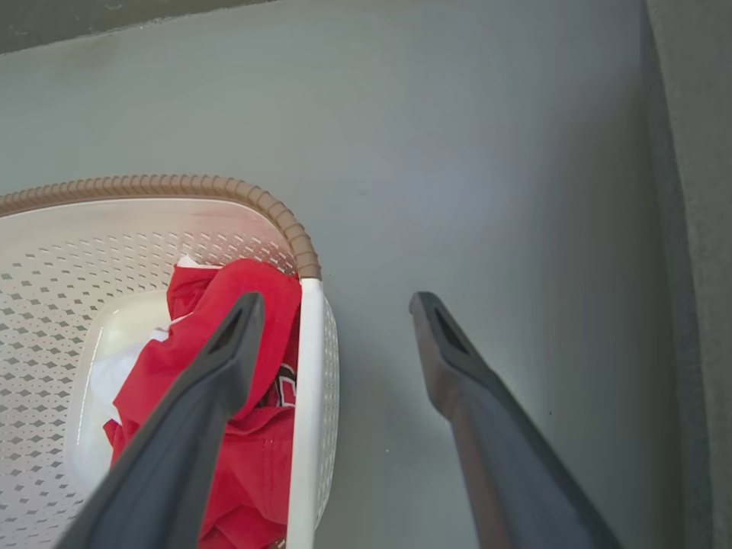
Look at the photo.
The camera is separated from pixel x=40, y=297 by 24.7 centimetres.
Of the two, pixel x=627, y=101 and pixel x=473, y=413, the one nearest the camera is pixel x=473, y=413.
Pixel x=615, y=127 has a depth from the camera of 29.2 centimetres.
